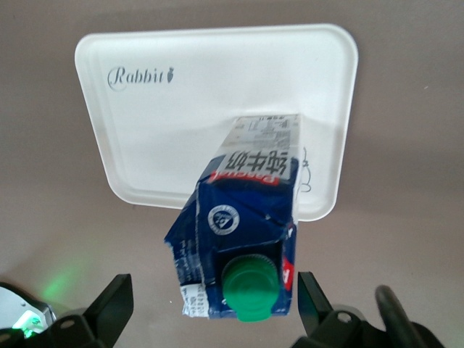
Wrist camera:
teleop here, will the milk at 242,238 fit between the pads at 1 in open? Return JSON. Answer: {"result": false}
